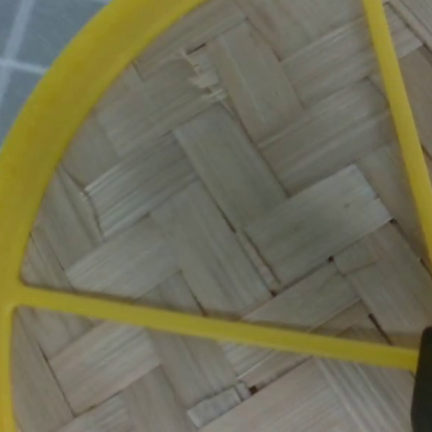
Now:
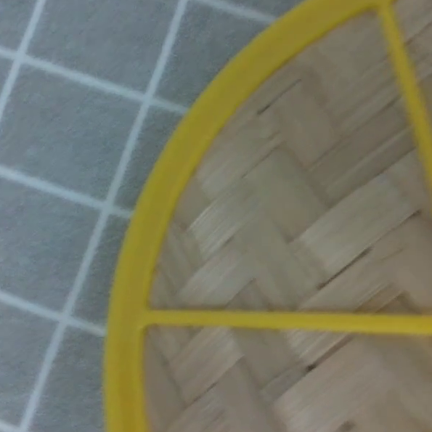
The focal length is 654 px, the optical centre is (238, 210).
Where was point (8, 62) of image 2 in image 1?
out of view
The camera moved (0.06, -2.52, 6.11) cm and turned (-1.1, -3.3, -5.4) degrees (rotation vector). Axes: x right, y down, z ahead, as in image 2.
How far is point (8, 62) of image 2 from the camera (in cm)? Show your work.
In image 1: out of view, so can't triangulate
Depth ≈ 24.5 cm
